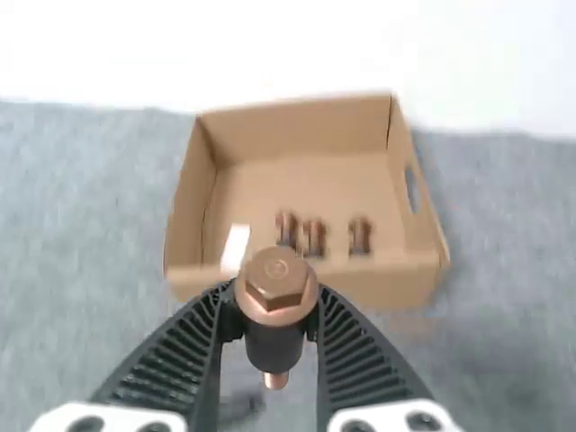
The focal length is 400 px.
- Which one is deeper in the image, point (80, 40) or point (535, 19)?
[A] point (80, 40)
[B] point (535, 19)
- [A] point (80, 40)
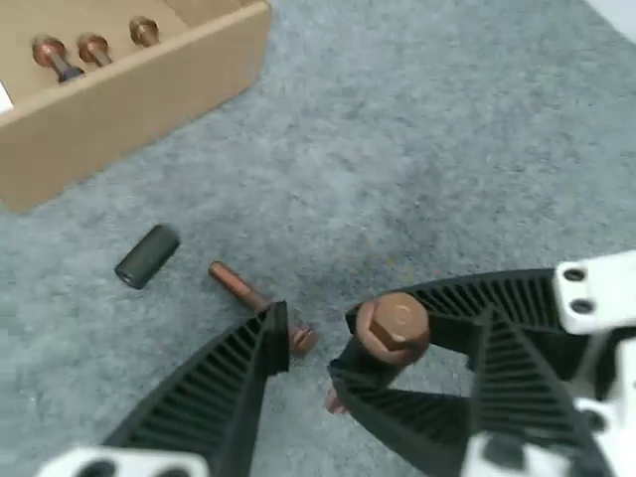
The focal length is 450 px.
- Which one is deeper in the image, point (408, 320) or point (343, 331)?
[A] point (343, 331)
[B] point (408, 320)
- [A] point (343, 331)
